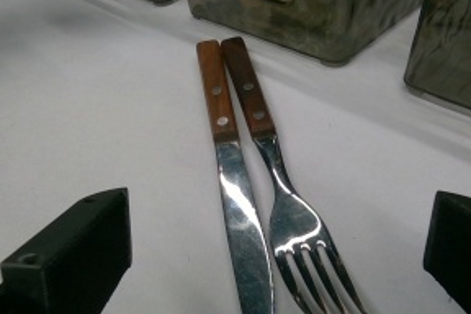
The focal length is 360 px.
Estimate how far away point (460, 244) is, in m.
0.083
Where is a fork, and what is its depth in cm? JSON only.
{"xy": [298, 231], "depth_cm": 14.5}
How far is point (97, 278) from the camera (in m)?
0.073
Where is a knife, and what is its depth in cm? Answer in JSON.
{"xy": [246, 239], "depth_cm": 14.5}
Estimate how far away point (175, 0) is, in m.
0.323
